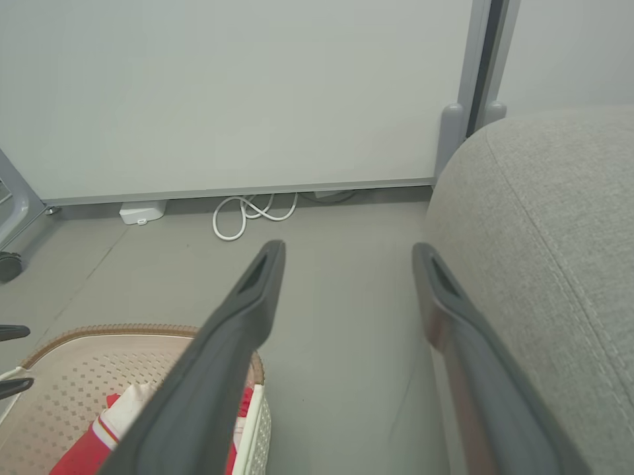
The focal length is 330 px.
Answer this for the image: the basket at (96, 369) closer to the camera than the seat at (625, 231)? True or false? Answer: False.
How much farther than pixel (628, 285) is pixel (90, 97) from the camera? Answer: Pixel (90, 97) sits 48.4cm further back.
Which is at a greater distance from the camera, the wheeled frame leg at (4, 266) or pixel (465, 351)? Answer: The wheeled frame leg at (4, 266) is the more distant one.
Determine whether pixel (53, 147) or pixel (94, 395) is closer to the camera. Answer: Pixel (94, 395) is closer.
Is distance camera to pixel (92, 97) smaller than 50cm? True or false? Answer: False.
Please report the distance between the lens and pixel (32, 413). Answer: About 39.1cm.
